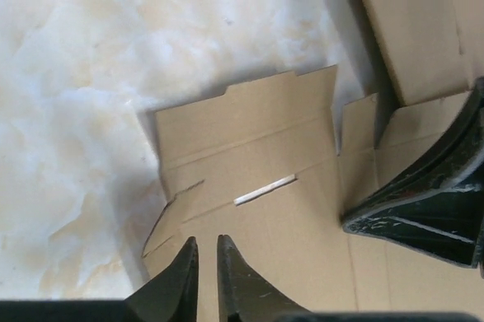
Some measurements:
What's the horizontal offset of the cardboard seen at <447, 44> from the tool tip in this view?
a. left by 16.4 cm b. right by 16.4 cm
b
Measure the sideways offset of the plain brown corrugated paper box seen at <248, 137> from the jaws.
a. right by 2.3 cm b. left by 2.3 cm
a
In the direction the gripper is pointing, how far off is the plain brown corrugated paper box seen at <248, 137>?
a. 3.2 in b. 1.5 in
a
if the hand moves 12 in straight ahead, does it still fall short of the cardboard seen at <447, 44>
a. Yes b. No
b
